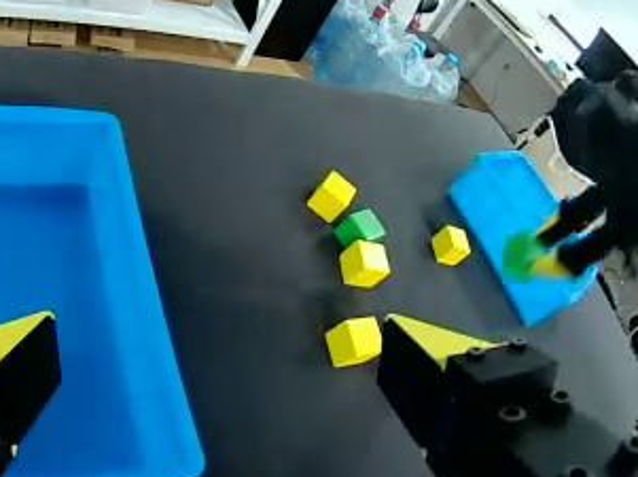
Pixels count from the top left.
More than 30 inches between the camera and pixel (388,236)?
Answer:
No
camera to pixel (244,47) distance pls
Say it as you would aloud.
Answer:
Sixty-nine inches
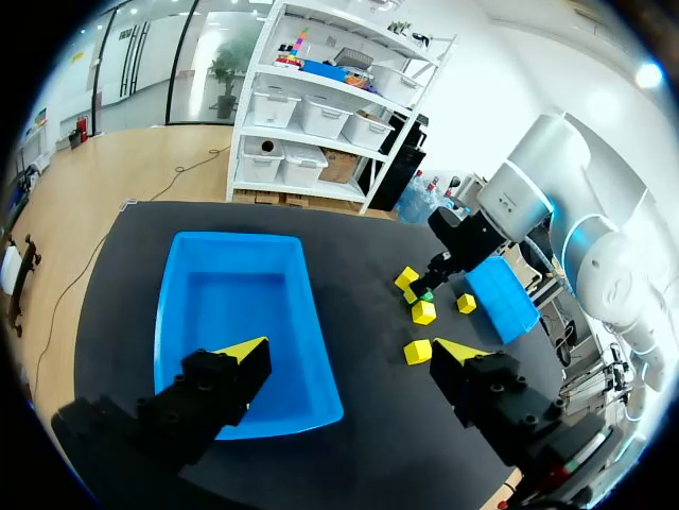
More than 50 inches between the camera and pixel (365,168)?
Answer:
Yes
camera to pixel (441,295) distance pls
Say it as you would aloud.
Answer:
Eighteen inches
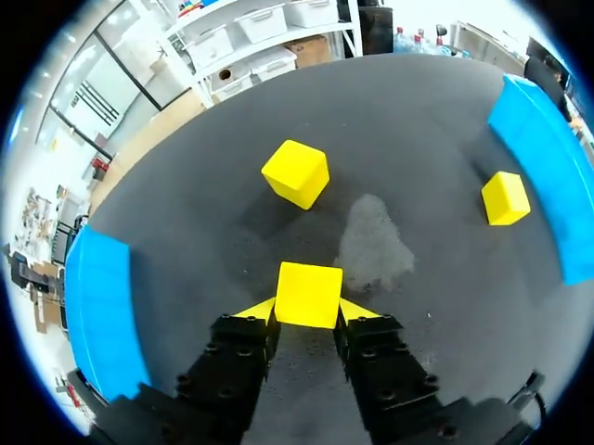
More than 2 inches between the camera and pixel (296,389)?
Answer:
Yes
camera to pixel (176,223) distance pls
Say it as you would aloud.
Answer:
Six inches
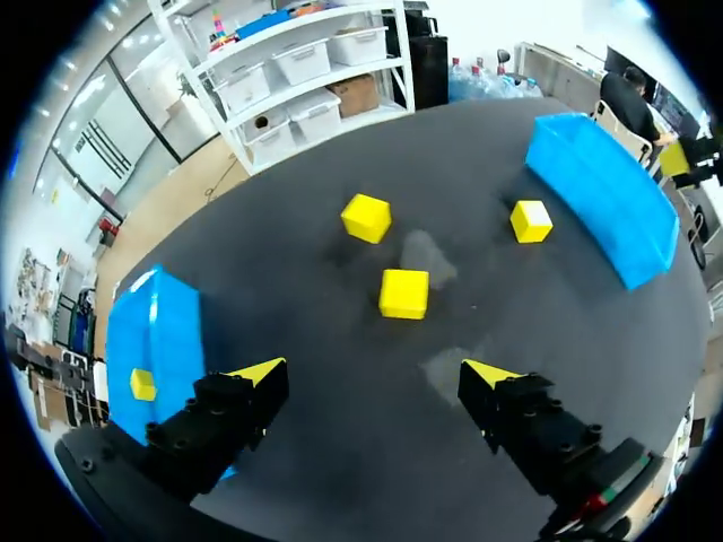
More than 30 inches between the camera and pixel (268,110)?
Answer:
Yes
camera to pixel (488,92) distance pls
Say it as you would aloud.
Answer:
Forty-one inches
